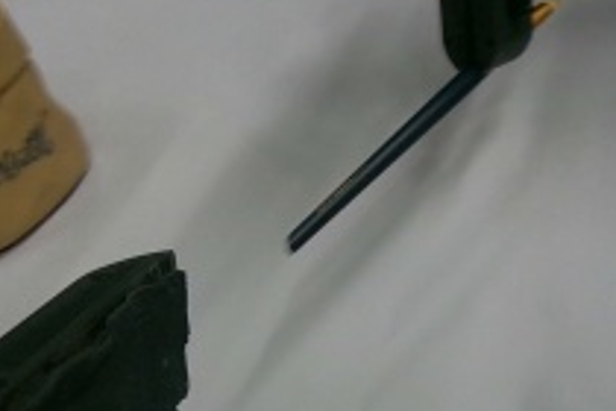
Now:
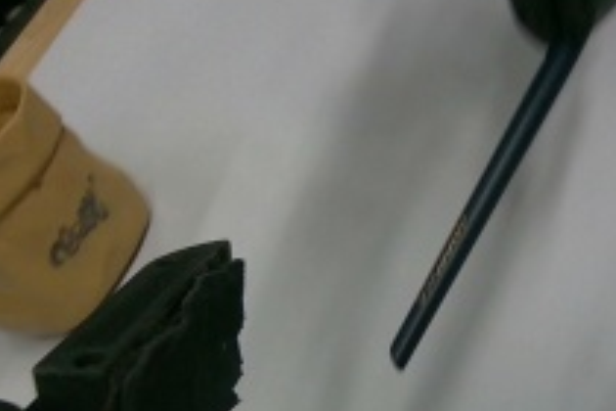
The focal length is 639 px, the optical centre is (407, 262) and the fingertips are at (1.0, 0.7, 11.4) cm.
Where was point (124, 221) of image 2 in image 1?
[65, 162]
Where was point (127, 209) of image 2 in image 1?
[70, 153]
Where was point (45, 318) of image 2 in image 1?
out of view
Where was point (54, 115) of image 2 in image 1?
[21, 47]
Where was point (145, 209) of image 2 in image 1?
[85, 158]
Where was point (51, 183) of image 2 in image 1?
[6, 106]
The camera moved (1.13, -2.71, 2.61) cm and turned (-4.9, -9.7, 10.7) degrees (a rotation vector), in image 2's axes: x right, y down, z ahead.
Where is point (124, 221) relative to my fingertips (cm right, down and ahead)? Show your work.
Same point in image 1: (65, 162)
Lens distortion: small
Without the rotation = (65, 162) rotated by (4.9, 9.7, -10.7) degrees = (174, 167)
Disparity in y = 167 - 221 = -54 px
Pixels from centre = 167 - 262 = -95 px
Depth = (focal length * move down - pixels from centre * move ahead) / disparity = (639 * (-2.71) - (-95) * 2.61) / (-54) = (-1731.69 - (-247.95)) / (-54) = -1483.74 / (-54) = 27.5 cm
Right of the camera = (x - centre x) * depth / focal length = (124 - 407) * 27.5 / 639 = -12.2 cm
Down from the camera = (y - centre y) * depth / focal length = (221 - 262) * 27.5 / 639 = -1.8 cm
Offset = (right, down, depth) - fingertips = (-12.2, -1.8, 27.5) - (1.0, 0.7, 11.4) = (-13.2, -2.5, 16.1) cm
Between the fingers? no
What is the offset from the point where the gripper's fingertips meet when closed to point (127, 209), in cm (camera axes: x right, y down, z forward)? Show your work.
Same point in image 1: (70, 153)
Lens distortion: small
Without the rotation = (70, 153) rotated by (4.9, 9.7, -10.7) degrees = (176, 158)
Disparity in y = 158 - 209 = -51 px
Pixels from centre = 158 - 262 = -104 px
Depth = (focal length * move down - pixels from centre * move ahead) / disparity = (639 * (-2.71) - (-104) * 2.61) / (-51) = (-1731.69 - (-271.44)) / (-51) = -1460.25 / (-51) = 28.6 cm
Right of the camera = (x - centre x) * depth / focal length = (127 - 407) * 28.6 / 639 = -12.5 cm
Down from the camera = (y - centre y) * depth / focal length = (209 - 262) * 28.6 / 639 = -2.4 cm
Offset = (right, down, depth) - fingertips = (-12.5, -2.4, 28.6) - (1.0, 0.7, 11.4) = (-13.5, -3.1, 17.2) cm
Between the fingers? no
